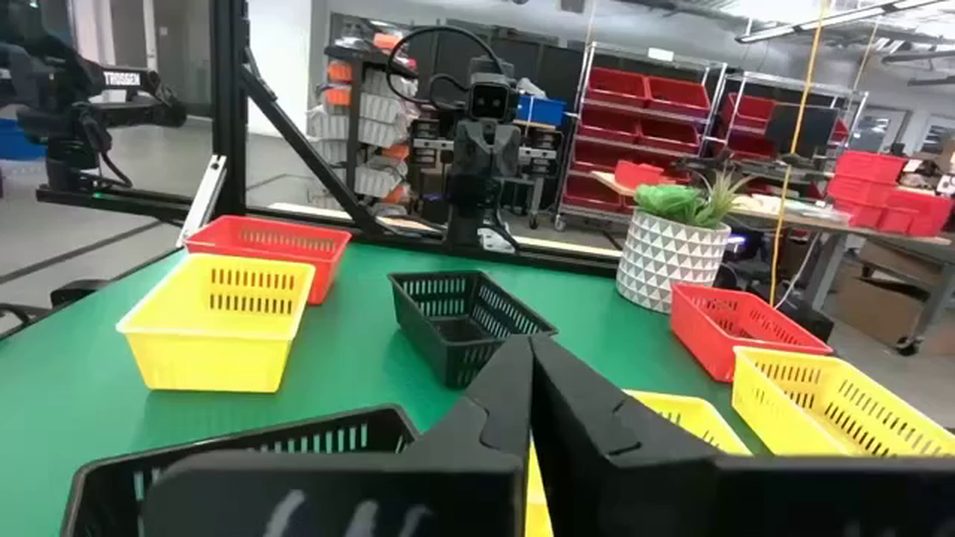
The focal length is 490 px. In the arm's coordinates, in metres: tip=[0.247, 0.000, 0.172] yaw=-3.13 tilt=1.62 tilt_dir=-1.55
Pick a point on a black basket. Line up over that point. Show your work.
Black basket: at (458, 313)
Where the gripper would land: below the picture
Error right in the picture ~ -0.008 m
Error up in the picture ~ 0.391 m
Picture right, in the arm's axes = (cos(yaw), sin(yaw)) = (cos(-3.13), sin(-3.13)) = (-1.000, -0.012)
Picture up, in the arm's axes = (-sin(yaw), cos(yaw)) = (0.012, -1.000)
Move = error right * picture right + error up * picture up = -0.008 * (-1.000, -0.012) + 0.391 * (0.012, -1.000) = (0.013, -0.391) m
Target = tip + move = (0.247, 0.000) + (0.013, -0.391) = (0.260, -0.391) m
Distance to move = sqrt(0.013**2 + (-0.391)**2) = 0.391 m
Lined up already (within 0.02 m)? 0.391 >= 0.02, so no
